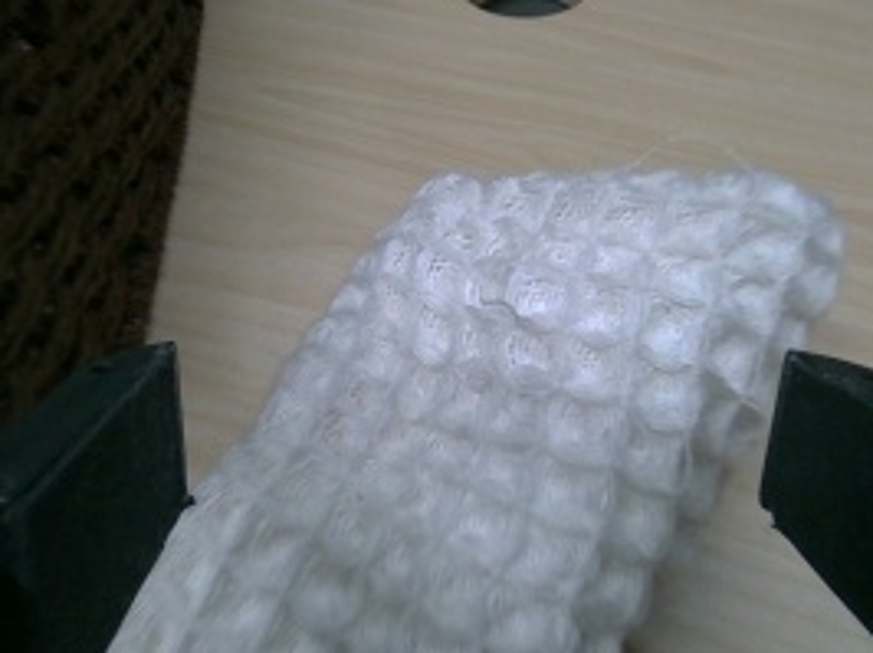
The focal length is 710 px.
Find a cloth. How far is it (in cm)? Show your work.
Location: (530, 461)
Edge pixels: (284, 377), (656, 566)
Apparent size = √((656 − 284)² + (566 − 377)²) = 417 px
Actual size ≈ 7.5 cm
Depth = focal length × actual size / apparent size = 710 × 7.5 / 417 = 12.8 cm
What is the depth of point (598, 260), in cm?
13.3
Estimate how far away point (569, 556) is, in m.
0.111
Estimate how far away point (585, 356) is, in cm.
12.6
